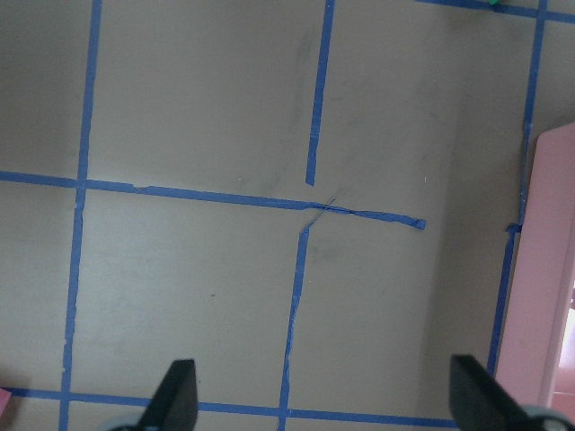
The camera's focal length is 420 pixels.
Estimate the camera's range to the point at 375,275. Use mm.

About 469 mm from the camera.

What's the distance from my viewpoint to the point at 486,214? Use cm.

Somewhere near 47.1 cm.

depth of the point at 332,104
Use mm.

Its depth is about 452 mm.

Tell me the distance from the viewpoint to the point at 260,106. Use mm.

It's 448 mm away.

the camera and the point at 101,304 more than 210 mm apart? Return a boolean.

true

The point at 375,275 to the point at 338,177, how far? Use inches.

Best guess: 4.6 in.

